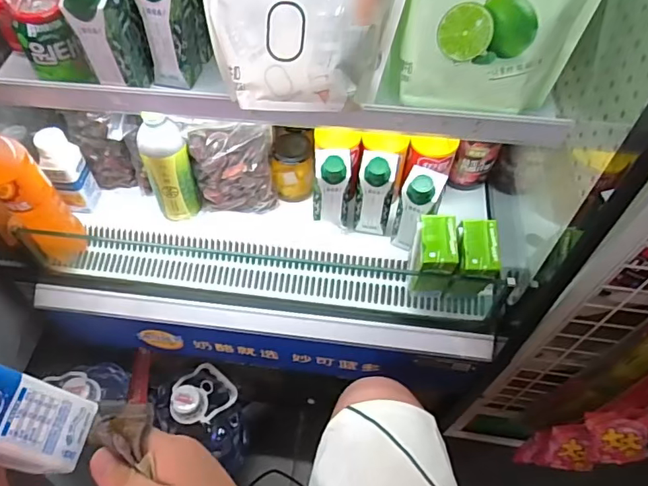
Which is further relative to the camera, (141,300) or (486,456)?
(486,456)

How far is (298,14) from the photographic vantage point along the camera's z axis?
46.1 cm

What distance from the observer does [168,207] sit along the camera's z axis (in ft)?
2.387

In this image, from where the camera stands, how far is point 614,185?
0.432 metres

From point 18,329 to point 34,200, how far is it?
258 millimetres

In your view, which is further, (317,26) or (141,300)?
(141,300)

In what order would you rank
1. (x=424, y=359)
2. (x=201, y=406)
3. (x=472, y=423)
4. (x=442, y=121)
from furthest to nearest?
(x=472, y=423), (x=201, y=406), (x=424, y=359), (x=442, y=121)

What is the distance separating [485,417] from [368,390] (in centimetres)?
45.8

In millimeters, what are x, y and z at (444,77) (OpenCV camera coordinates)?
(121, -168, 522)

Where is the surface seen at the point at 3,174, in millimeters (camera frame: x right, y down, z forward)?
(-377, -80, 563)

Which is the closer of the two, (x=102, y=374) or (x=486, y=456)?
(x=102, y=374)

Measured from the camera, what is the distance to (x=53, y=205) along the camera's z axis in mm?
636

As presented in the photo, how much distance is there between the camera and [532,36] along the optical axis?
1.626 feet

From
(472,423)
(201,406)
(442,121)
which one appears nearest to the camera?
(442,121)

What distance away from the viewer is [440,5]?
1.614 feet

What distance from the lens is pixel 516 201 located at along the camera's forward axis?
0.762m

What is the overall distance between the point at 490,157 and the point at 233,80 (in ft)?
1.433

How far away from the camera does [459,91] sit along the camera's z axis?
523 millimetres

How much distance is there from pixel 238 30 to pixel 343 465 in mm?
472

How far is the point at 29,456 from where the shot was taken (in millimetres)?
276

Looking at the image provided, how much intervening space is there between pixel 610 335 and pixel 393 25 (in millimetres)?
477

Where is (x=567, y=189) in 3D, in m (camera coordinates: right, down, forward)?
(0.317, -0.069, 0.674)

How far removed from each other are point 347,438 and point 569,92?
22.12 inches
